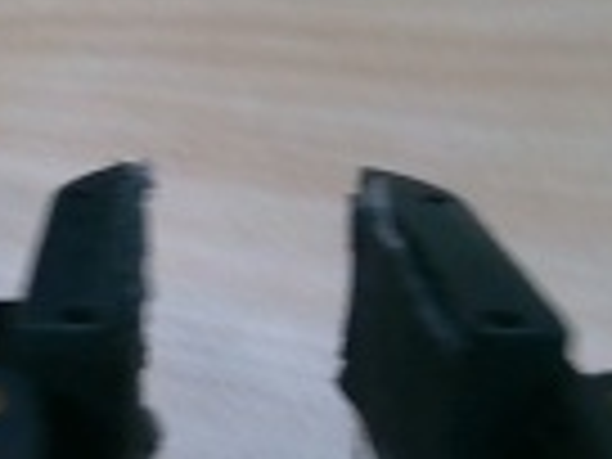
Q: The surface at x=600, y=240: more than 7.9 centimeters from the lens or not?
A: Yep
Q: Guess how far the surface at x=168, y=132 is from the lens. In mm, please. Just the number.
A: 186
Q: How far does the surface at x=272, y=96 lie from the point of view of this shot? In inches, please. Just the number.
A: 7.6
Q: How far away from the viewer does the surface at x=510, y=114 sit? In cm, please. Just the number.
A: 19.4
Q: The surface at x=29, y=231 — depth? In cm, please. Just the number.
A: 17.1
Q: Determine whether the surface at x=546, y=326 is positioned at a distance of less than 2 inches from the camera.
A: Nope
